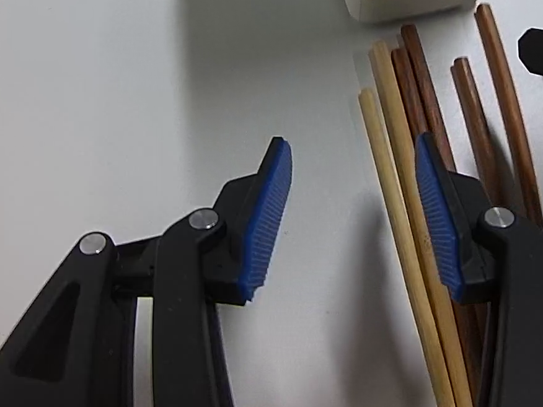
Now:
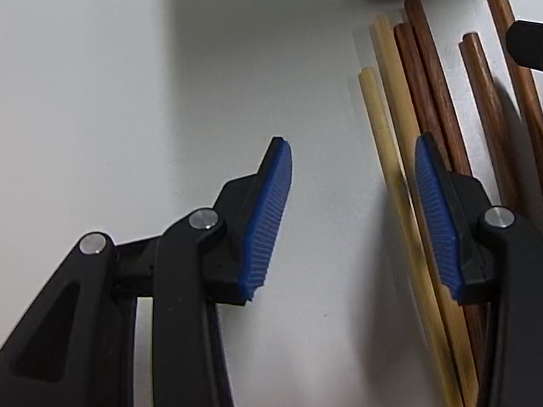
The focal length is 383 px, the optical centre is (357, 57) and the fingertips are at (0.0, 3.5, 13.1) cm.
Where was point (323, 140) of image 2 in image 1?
[324, 151]
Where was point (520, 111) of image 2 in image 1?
[505, 130]
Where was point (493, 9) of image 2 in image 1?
[483, 35]
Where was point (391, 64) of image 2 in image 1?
[388, 85]
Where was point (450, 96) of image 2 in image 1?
[442, 115]
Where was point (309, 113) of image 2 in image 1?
[310, 124]
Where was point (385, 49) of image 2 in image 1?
[383, 71]
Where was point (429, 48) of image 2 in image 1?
[423, 70]
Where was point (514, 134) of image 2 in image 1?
[498, 151]
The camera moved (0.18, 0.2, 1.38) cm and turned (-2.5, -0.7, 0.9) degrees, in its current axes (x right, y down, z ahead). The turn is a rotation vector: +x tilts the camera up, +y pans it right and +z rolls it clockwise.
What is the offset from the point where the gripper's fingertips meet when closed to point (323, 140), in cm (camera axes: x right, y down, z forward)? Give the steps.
In image 1: (324, 151)
Lens distortion: small
With the camera's turn undone = (324, 151) rotated by (2.5, 0.7, -0.9) degrees = (330, 134)
Disparity in x = 330 − 323 = 7 px, too small to triangulate
Depth ≈ 14.4 cm
Right of the camera = (x − centre x) × depth / focal length = (323 − 357) × 14.4 / 383 = -1.3 cm
Down from the camera = (y − centre y) × depth / focal length = (140 − 57) × 14.4 / 383 = 3.1 cm
From the fingertips = (right, down, depth) − fingertips = (-1.3, 3.1, 14.4) − (0.0, 3.5, 13.1) = (-1.3, -0.4, 1.3) cm
Between the fingers? maybe
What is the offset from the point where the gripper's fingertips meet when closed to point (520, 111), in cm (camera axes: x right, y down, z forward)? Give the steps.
In image 1: (505, 130)
Lens distortion: noticeable, but triangulation still works here
With the camera's turn undone = (505, 130) rotated by (2.5, 0.7, -0.9) degrees = (510, 111)
Disparity in x = 510 − 520 = -10 px
Pixels from centre = 510 − 357 = 153 px
Depth = (focal length × move right − pixels from centre × move ahead) / disparity = (383 × 0.18 − 153 × 1.38) / (-10) = (68.94 − 211.14) / (-10) = -142.2 / (-10) = 14.2 cm
Right of the camera ≈ 6.5 cm
Down from the camera ≈ 2.2 cm
From the fingertips = (right, down, depth) − fingertips = (6.5, 2.2, 14.2) − (0.0, 3.5, 13.1) = (6.5, -1.3, 1.1) cm
Between the fingers? no
